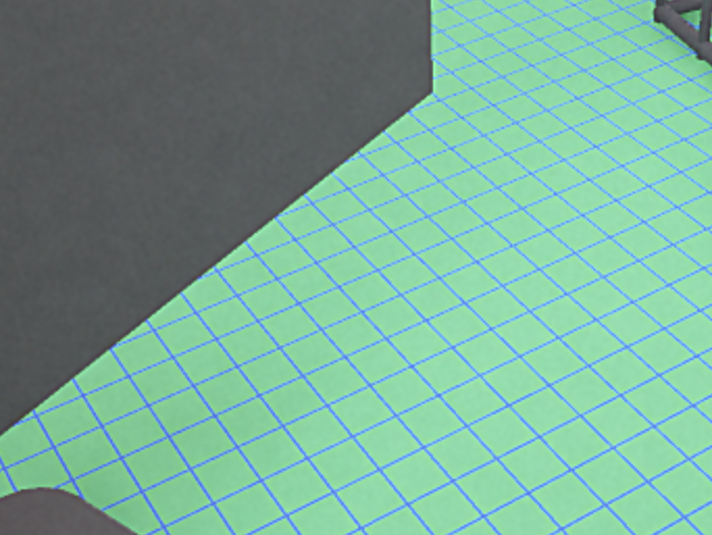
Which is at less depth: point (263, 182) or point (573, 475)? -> point (263, 182)
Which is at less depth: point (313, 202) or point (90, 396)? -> point (90, 396)
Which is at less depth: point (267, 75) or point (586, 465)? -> point (267, 75)
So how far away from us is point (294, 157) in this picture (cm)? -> 43.5
